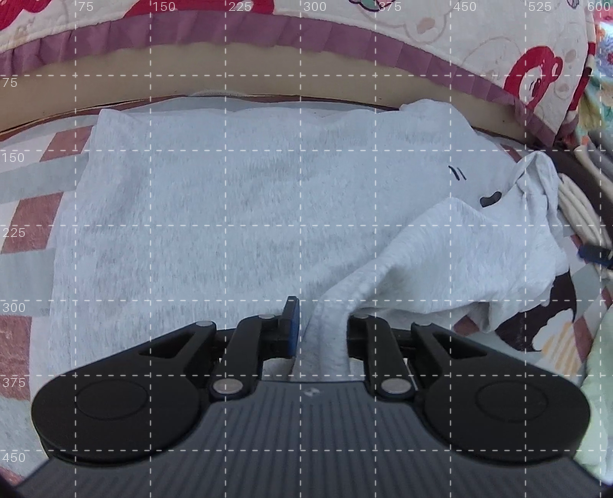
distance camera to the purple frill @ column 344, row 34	340 millimeters.
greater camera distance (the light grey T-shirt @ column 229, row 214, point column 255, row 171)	Point column 255, row 171.
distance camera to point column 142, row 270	177 millimeters.
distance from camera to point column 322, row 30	328 millimeters.
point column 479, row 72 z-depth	397 millimeters.
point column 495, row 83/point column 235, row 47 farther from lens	Point column 495, row 83.
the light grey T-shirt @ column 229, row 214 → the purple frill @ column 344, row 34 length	326 millimeters.
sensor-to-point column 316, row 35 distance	332 millimeters.
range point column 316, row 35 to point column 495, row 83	373 millimeters.
